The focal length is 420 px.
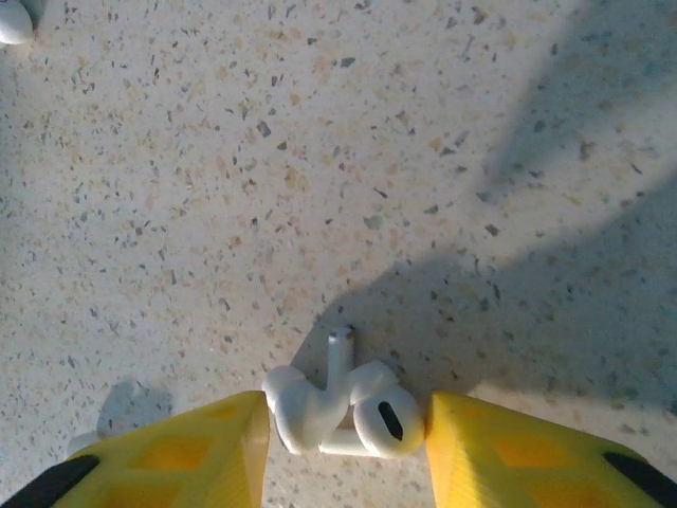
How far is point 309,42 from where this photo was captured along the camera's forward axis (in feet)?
0.340

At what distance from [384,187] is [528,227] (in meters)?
0.033

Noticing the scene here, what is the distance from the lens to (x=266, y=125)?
11.2 cm

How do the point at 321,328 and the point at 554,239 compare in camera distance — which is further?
the point at 321,328

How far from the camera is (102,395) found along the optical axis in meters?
0.155

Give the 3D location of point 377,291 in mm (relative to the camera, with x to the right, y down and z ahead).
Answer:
(9, 8, 103)

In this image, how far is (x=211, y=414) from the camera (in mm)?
79

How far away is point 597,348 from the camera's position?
83mm

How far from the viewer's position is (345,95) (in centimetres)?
10.1

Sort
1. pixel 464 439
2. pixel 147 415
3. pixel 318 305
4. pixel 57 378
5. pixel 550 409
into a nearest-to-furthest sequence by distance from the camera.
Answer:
1. pixel 464 439
2. pixel 550 409
3. pixel 318 305
4. pixel 147 415
5. pixel 57 378

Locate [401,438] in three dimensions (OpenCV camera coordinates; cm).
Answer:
(1.4, 4.1, 9.4)

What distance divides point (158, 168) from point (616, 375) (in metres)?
0.133

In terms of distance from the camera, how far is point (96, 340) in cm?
15.3

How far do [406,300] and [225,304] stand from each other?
0.184ft

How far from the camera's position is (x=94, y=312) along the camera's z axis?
15.2cm

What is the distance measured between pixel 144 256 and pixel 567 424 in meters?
0.129

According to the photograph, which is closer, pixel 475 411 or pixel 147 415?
pixel 475 411

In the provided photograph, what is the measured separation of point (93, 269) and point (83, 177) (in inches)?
1.31

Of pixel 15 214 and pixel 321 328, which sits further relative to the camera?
pixel 15 214

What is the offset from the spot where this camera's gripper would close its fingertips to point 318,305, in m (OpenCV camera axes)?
(-0.007, -0.022, 0.017)

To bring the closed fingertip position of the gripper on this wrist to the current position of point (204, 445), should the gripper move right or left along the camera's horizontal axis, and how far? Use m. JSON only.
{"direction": "left", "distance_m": 0.024}

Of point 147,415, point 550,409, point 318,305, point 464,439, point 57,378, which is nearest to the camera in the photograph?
point 464,439

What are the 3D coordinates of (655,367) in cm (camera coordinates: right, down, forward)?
(6.1, 2.1, 7.9)

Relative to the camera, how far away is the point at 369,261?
0.103m

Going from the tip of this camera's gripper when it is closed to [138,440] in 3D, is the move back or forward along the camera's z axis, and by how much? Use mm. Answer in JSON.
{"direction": "back", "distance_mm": 25}

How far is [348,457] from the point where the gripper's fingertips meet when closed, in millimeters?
26
